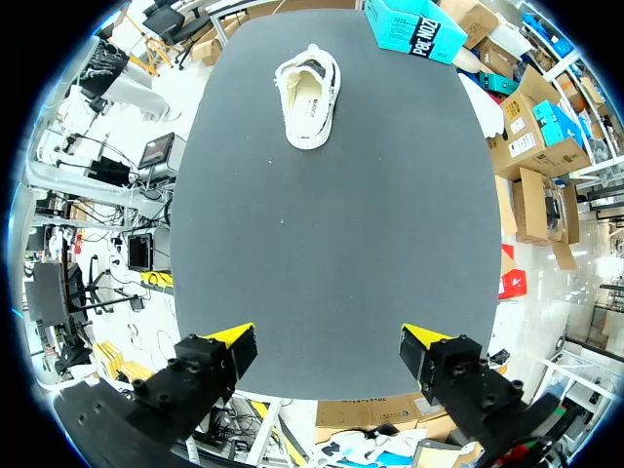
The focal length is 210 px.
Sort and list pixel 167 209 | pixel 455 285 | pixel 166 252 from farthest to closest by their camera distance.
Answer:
pixel 167 209 > pixel 166 252 > pixel 455 285

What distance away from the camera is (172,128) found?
3.751 ft

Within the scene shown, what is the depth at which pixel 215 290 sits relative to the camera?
333mm

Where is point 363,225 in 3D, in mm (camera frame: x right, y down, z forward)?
(61, -38, 328)

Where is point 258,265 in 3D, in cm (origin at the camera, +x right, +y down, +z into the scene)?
(-11.2, 2.8, 33.2)

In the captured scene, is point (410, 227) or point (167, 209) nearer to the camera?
point (410, 227)

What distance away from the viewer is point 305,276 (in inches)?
12.97

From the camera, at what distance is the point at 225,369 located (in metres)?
0.070

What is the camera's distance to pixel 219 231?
335 mm

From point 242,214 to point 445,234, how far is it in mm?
362

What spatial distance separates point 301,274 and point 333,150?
0.220m

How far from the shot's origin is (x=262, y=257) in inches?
13.05

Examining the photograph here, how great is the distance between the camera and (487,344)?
31.9cm

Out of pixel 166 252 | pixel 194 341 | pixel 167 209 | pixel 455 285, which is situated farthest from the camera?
pixel 167 209

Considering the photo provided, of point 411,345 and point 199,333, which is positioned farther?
point 199,333

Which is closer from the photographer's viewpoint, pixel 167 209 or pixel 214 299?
pixel 214 299

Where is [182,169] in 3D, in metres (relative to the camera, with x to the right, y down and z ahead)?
(-0.309, -0.173, 0.341)

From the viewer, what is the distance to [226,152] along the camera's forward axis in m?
0.337

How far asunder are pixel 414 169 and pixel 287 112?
0.244 meters

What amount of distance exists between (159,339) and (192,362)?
1.811 m

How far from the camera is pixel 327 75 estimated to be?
24.3 cm

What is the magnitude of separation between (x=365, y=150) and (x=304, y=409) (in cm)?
145.5

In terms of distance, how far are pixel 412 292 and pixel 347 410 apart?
66.5cm
